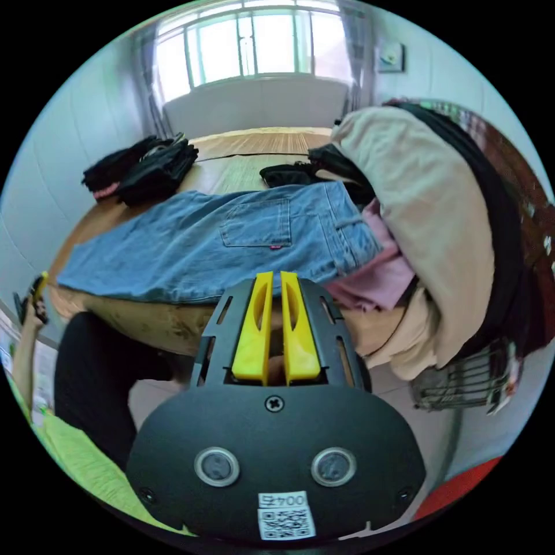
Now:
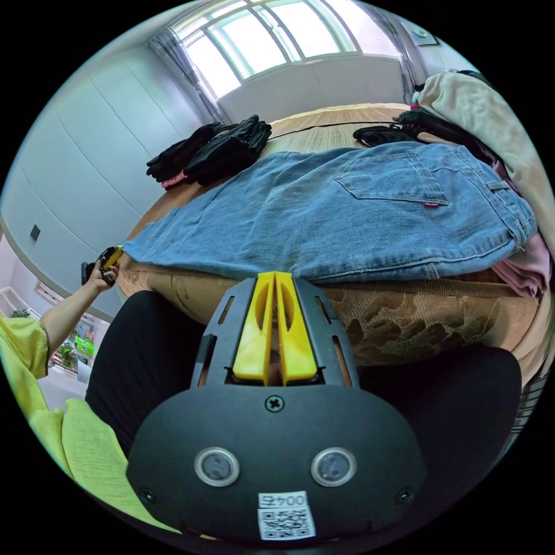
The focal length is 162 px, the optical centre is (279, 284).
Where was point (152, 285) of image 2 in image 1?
[87, 306]
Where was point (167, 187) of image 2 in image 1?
[98, 198]
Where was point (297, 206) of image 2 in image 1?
[188, 249]
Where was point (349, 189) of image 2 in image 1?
[223, 238]
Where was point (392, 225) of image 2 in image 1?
[240, 267]
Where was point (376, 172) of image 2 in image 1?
[250, 219]
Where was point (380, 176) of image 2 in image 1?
[250, 223]
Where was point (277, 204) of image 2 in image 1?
[175, 247]
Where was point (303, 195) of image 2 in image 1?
[193, 239]
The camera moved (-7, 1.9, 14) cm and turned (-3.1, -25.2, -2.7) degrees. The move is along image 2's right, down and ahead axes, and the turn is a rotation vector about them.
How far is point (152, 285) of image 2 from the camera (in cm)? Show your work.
Match in image 1: (87, 306)
Lens distortion: too large to triangulate
Depth ~ 40.0 cm
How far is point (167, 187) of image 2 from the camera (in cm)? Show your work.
Match in image 1: (98, 198)
Lens distortion: too large to triangulate
Depth ~ 96.0 cm
